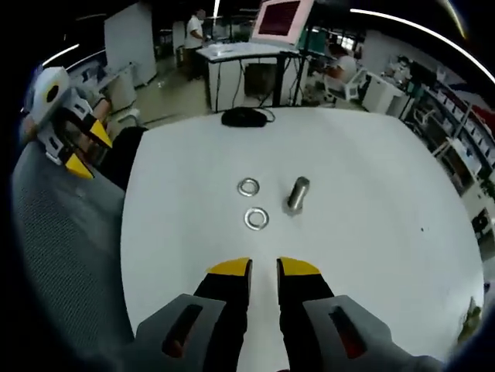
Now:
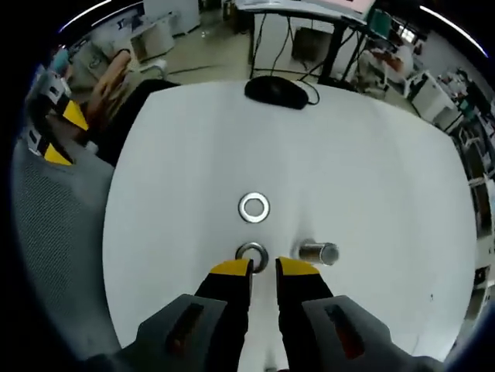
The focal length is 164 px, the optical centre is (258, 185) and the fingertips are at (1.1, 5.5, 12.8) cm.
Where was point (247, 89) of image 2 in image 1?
[223, 120]
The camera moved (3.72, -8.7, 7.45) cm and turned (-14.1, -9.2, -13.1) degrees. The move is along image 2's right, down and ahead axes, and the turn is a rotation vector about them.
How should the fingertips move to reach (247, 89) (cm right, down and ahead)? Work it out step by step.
In image 1: (223, 120)
Lens distortion: too large to triangulate
Depth by eye ≈ 25.7 cm
Right of the camera ≈ -2.1 cm
Down from the camera ≈ -17.1 cm
Offset = (right, down, depth) − fingertips = (-2.1, -17.1, 25.7) − (1.1, 5.5, 12.8) = (-3.2, -22.6, 12.9) cm
If I closed now, would that point be between the fingertips? no
